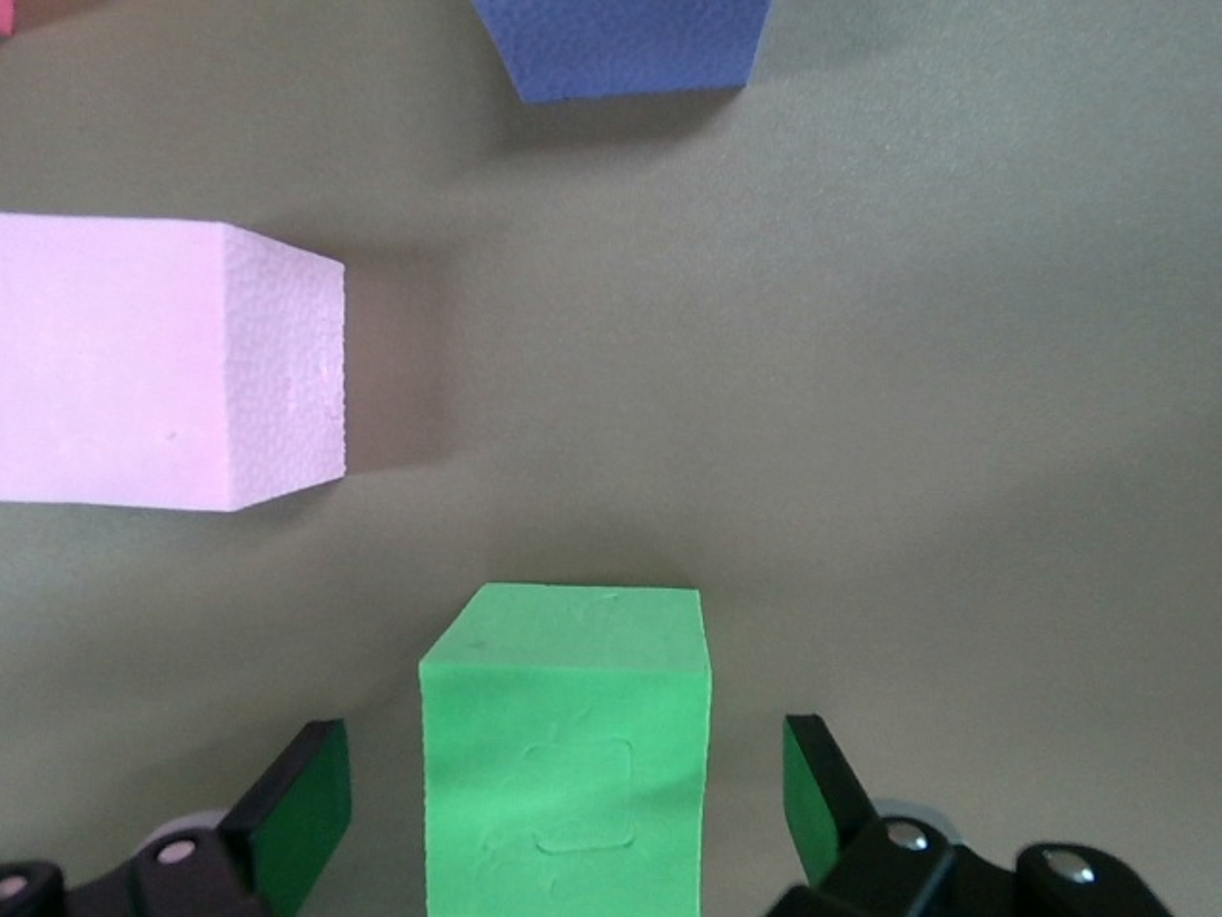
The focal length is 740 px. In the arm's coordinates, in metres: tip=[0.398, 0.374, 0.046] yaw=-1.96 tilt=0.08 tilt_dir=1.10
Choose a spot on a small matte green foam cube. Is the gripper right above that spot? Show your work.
Small matte green foam cube: at (568, 747)
Where the gripper would land: (566, 730)
Error right in the picture ≈ 0.002 m
Error up in the picture ≈ 0.001 m
Picture right, in the arm's axes = (cos(yaw), sin(yaw)) = (cos(-1.96), sin(-1.96)) = (-0.379, -0.925)
Picture up, in the arm's axes = (-sin(yaw), cos(yaw)) = (0.925, -0.379)
Move = error right * picture right + error up * picture up = 0.002 * (-0.379, -0.925) + 0.001 * (0.925, -0.379) = (0.000, -0.002) m
Target = tip + move = (0.398, 0.374) + (0.000, -0.002) = (0.398, 0.372) m
Distance to move = sqrt(0.000^2 + (-0.002)^2) = 0.002 m
Lined up (within 0.02 m)? 0.002 < 0.02, so yes
